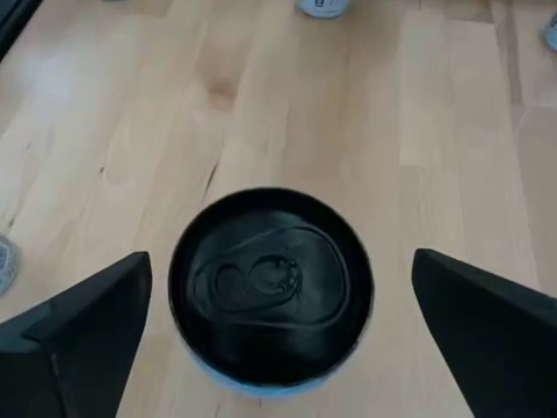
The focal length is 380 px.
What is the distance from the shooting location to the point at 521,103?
352 millimetres

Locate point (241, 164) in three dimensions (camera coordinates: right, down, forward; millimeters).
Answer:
(-30, -36, 301)

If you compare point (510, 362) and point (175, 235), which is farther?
point (175, 235)

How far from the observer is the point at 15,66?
33.4cm

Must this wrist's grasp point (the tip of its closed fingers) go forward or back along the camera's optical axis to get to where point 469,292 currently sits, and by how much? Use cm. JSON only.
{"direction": "back", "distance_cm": 2.3}

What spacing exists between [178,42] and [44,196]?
19.4cm

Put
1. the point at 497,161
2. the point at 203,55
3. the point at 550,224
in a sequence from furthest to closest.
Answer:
the point at 203,55 → the point at 497,161 → the point at 550,224

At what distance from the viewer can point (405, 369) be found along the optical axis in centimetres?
24.0

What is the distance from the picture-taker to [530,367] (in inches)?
2.84

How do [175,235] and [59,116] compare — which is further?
[59,116]

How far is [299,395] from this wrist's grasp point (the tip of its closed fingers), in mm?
151

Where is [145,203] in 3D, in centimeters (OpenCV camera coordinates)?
(-10.1, -0.4, 27.9)

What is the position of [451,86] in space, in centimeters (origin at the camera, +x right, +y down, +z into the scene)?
(15.5, -11.1, 35.6)

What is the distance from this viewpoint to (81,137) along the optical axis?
0.991ft

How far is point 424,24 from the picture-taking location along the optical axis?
39.4cm

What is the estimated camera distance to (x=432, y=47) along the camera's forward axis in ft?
1.242

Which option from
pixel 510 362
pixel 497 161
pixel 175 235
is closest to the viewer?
pixel 510 362

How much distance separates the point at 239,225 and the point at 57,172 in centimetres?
24.7

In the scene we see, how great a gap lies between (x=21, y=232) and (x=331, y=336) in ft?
0.859

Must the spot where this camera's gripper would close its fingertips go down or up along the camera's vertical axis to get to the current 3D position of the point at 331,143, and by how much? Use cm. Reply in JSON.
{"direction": "up", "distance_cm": 7.3}

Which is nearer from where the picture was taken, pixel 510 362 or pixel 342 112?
pixel 510 362

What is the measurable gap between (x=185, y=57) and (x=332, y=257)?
313 millimetres

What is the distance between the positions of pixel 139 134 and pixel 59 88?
0.318ft

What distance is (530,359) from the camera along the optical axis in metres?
0.072

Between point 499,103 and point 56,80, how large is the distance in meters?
0.400

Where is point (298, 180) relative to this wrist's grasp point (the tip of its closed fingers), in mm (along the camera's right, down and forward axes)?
(15, -41, 188)

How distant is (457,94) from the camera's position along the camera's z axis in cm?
35.1
